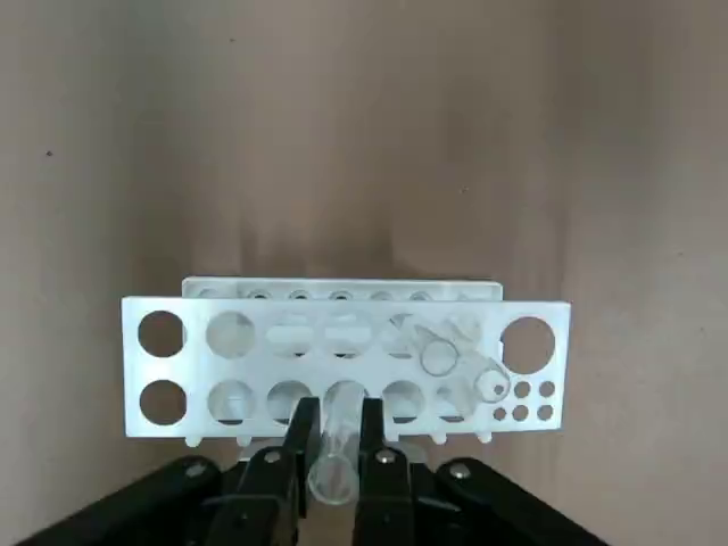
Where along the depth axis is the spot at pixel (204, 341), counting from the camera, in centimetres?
It's 20.7 cm away.
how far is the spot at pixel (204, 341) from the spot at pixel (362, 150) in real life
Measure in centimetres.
Just about 16.3 cm.
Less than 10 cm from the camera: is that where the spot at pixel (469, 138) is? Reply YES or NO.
NO.
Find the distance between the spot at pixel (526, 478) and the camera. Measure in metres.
Looks like 0.335 m.
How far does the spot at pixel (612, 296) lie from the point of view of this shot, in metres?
0.324 m, roughly.
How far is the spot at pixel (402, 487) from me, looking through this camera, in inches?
I'd say 3.8 in.
